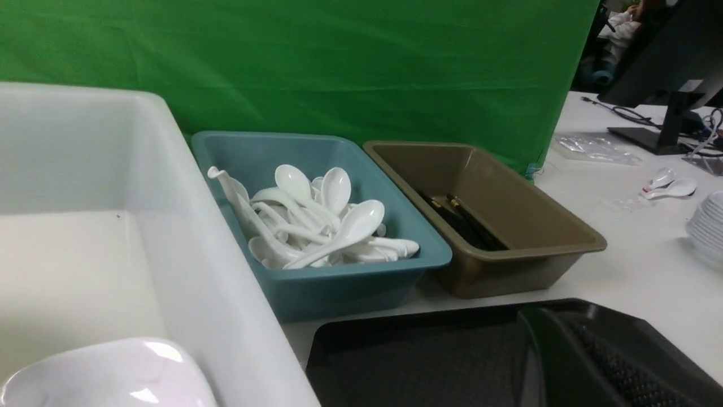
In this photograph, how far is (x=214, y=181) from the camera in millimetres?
539

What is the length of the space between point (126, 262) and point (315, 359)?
0.776 feet

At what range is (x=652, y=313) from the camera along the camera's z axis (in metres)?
0.692

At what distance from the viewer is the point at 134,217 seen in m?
0.607

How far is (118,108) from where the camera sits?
1.818 feet

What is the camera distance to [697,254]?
2.900 ft

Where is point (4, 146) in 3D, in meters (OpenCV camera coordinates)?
(-0.368, -0.065, 0.523)

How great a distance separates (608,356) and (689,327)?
0.727 meters

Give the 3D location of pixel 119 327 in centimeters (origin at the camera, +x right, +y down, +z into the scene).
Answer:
(-22.2, 10.7, 46.6)

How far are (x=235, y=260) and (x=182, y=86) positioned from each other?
329mm

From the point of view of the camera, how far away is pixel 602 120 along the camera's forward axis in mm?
1529

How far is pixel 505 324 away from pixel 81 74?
54.8 centimetres

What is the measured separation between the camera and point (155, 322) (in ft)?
1.578

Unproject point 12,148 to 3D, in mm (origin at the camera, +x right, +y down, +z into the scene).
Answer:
(-363, -63, 528)

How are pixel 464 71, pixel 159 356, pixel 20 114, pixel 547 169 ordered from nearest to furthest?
pixel 159 356, pixel 20 114, pixel 464 71, pixel 547 169

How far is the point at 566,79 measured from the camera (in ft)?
2.756

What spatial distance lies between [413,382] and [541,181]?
65.7 centimetres

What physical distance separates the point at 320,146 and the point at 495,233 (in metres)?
0.297

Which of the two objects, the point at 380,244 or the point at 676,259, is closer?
the point at 380,244

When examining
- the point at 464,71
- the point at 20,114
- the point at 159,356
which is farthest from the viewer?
the point at 464,71

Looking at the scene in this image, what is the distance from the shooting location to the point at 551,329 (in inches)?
3.65

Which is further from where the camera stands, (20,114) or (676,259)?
(676,259)
